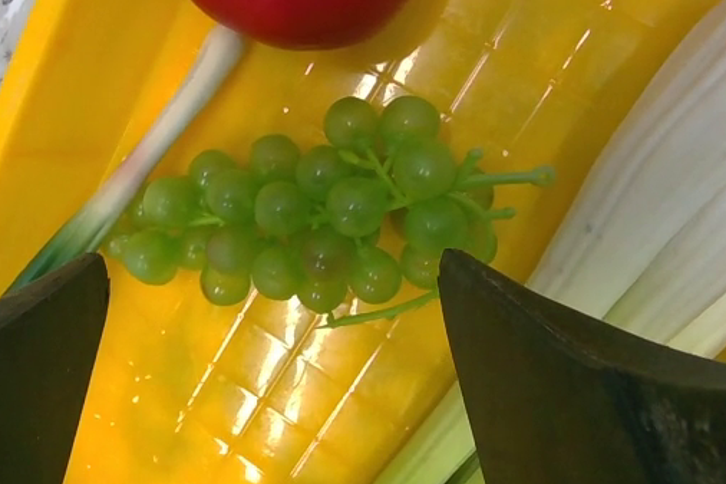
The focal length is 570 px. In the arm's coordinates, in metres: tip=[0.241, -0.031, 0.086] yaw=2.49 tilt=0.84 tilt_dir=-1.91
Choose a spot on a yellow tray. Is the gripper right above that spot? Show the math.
Yellow tray: pixel (238, 420)
Going straight down, the gripper lands at: (310, 245)
Gap right in the picture ≈ -0.043 m
Gap up in the picture ≈ -0.083 m
Picture right, in the arm's axes = (cos(yaw), sin(yaw)) = (cos(2.49), sin(2.49)) = (-0.795, 0.606)
Picture up, in the arm's axes = (-sin(yaw), cos(yaw)) = (-0.606, -0.795)
Move = gap right × picture right + gap up × picture up = -0.043 × (-0.795, 0.606) + (-0.083) × (-0.606, -0.795) = (0.084, 0.040) m
Target = tip + move = (0.241, -0.031) + (0.084, 0.040) = (0.325, 0.009) m
Distance to move = √(0.084² + 0.040²) = 0.093 m
Lined up (within 0.02 m)? 0.093 ≥ 0.02, so no
